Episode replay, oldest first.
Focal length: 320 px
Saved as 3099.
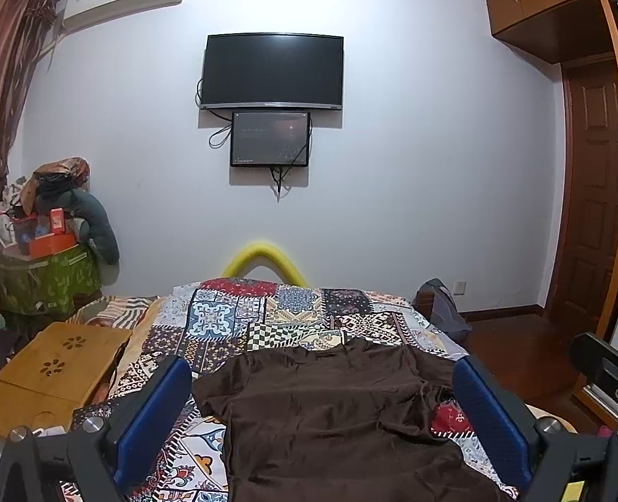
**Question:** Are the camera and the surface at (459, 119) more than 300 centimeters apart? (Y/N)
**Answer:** N

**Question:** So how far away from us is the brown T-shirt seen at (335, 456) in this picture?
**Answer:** 33.9 centimeters

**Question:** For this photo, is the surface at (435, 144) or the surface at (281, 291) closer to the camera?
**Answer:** the surface at (281, 291)

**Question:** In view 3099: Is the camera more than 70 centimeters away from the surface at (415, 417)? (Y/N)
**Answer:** N

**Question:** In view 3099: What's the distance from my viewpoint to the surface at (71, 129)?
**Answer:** 139.8 centimeters

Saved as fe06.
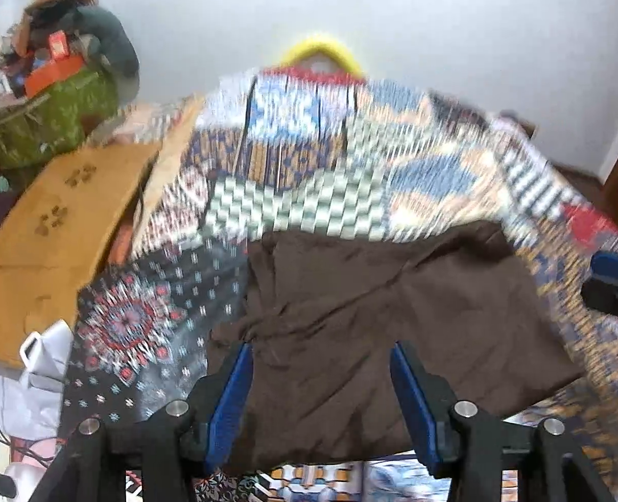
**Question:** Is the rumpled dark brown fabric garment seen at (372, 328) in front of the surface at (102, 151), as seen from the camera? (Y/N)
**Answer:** Y

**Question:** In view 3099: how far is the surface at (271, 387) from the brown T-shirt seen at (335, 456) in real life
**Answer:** 17.1 centimeters

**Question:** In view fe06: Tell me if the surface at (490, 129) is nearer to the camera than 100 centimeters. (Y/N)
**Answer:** Y

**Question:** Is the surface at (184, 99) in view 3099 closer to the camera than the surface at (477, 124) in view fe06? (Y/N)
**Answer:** N

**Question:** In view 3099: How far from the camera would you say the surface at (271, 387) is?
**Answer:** 47.6 centimeters

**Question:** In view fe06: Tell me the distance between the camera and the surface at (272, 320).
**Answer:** 22.0 centimeters

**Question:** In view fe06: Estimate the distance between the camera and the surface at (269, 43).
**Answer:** 116.6 centimeters

